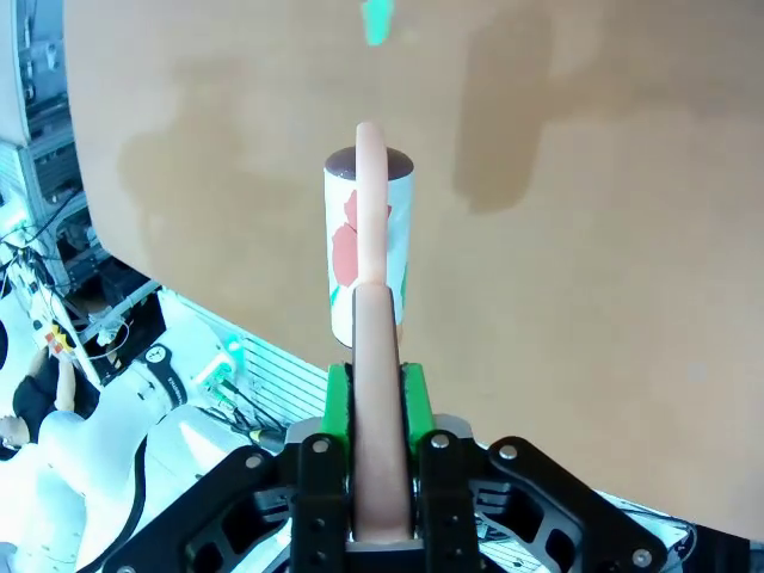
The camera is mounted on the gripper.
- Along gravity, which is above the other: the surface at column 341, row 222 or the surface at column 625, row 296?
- the surface at column 341, row 222
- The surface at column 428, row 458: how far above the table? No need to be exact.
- ~0.23 metres
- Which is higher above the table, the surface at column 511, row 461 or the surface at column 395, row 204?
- the surface at column 511, row 461
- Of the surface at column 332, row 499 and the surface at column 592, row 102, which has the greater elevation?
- the surface at column 332, row 499
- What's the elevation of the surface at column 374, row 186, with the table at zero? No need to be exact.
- ~0.15 metres
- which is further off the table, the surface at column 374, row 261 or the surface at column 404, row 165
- the surface at column 374, row 261
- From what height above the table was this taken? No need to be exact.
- ~0.29 metres
